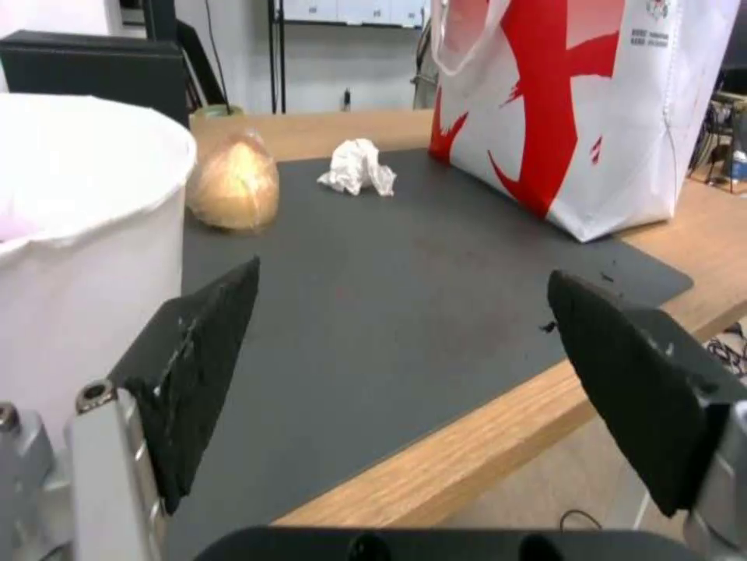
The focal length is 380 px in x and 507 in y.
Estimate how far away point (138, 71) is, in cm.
49.0
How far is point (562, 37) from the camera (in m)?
0.367
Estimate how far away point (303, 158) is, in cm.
55.5
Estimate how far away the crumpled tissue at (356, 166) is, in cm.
46.1
